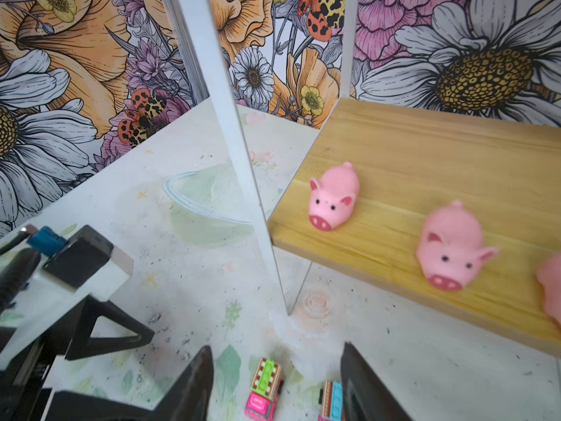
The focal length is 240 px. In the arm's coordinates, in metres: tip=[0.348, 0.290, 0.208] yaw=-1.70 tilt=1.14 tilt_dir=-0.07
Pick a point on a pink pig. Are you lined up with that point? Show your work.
Pink pig: at (336, 189)
Spot straight below the gripper: (297, 396)
Error right in the picture ≈ 0.040 m
Error up in the picture ≈ 0.095 m
Picture right, in the arm's axes = (cos(yaw), sin(yaw)) = (cos(-1.70), sin(-1.70)) = (-0.129, -0.992)
Picture up, in the arm's axes = (-sin(yaw), cos(yaw)) = (0.992, -0.129)
Move = error right × picture right + error up × picture up = 0.040 × (-0.129, -0.992) + 0.095 × (0.992, -0.129) = (0.089, -0.052) m
Target = tip + move = (0.348, 0.290) + (0.089, -0.052) = (0.437, 0.238) m
Distance to move = √(0.089² + (-0.052)²) = 0.103 m
Lined up (within 0.02 m)? 0.103 ≥ 0.02, so no
